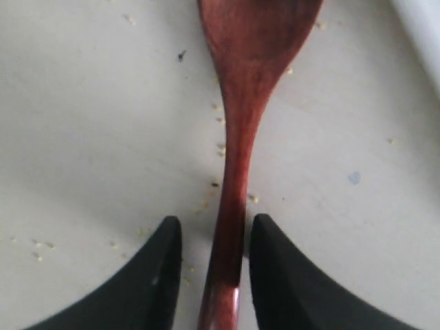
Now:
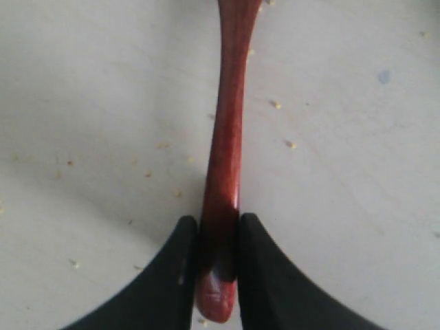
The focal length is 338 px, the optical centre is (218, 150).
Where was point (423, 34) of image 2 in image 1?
[390, 141]
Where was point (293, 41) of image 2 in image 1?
[270, 141]
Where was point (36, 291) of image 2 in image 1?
out of view
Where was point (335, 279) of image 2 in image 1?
out of view
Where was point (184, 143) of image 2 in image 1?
hidden
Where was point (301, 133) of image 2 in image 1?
hidden
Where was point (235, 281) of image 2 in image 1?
on the gripper
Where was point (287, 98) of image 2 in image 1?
[264, 192]
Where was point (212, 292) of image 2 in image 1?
out of view
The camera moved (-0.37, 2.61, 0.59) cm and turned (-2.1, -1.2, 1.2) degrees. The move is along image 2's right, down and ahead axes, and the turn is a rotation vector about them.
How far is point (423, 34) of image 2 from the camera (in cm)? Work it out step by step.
In image 1: (390, 141)
Lens distortion: small
Without the rotation = (390, 141) rotated by (2.1, 1.2, -1.2) degrees = (399, 125)
Disparity in y = 125 − 34 = 91 px
Pixels from centre = 125 − 150 = -25 px
Depth = (focal length × move down − pixels from centre × move ahead) / disparity = (338 × 2.61 − (-25) × 0.59) / 91 = (882.18 − (-14.75)) / 91 = 896.93 / 91 = 9.9 cm
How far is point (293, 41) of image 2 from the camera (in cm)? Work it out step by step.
In image 1: (270, 141)
Lens distortion: small
Without the rotation = (270, 141) rotated by (2.1, 1.2, -1.2) degrees = (277, 127)
Disparity in y = 127 − 41 = 86 px
Pixels from centre = 127 − 150 = -23 px
Depth = (focal length × move down − pixels from centre × move ahead) / disparity = (338 × 2.61 − (-23) × 0.59) / 86 = (882.18 − (-13.57)) / 86 = 895.75 / 86 = 10.4 cm
